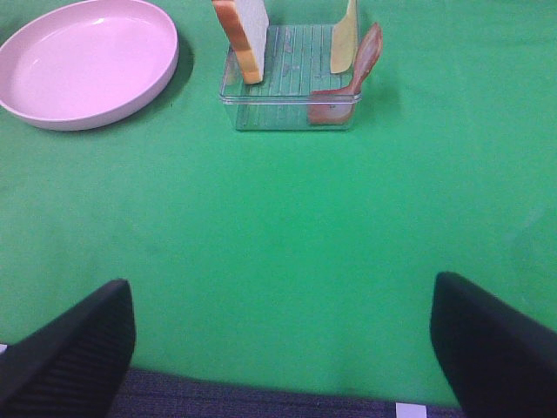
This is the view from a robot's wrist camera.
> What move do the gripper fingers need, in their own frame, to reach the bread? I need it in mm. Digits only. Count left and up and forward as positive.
(+25, +79, +355)
